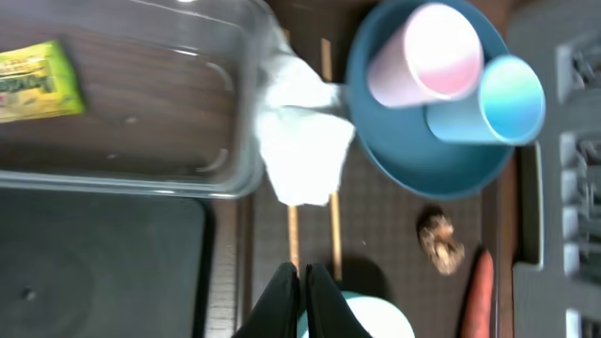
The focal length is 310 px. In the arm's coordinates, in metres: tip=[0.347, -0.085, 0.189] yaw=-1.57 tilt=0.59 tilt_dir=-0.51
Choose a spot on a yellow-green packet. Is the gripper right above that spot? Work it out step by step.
Yellow-green packet: at (38, 80)
Where the gripper would land: (235, 215)
Error right in the picture ≈ -0.149 m
Error up in the picture ≈ 0.104 m
Picture right, in the arm's axes = (cos(yaw), sin(yaw)) = (cos(-1.57), sin(-1.57)) = (0.001, -1.000)
Picture up, in the arm's axes = (-sin(yaw), cos(yaw)) = (1.000, 0.001)
Move = error right × picture right + error up × picture up = -0.149 × (0.001, -1.000) + 0.104 × (1.000, 0.001) = (0.104, 0.149) m
Goal = tip + move = (0.347, -0.085) + (0.104, 0.149) = (0.451, 0.064) m
Length of the move = √(0.104² + 0.149²) = 0.182 m
Lined up (within 0.02 m)? 0.182 ≥ 0.02, so no
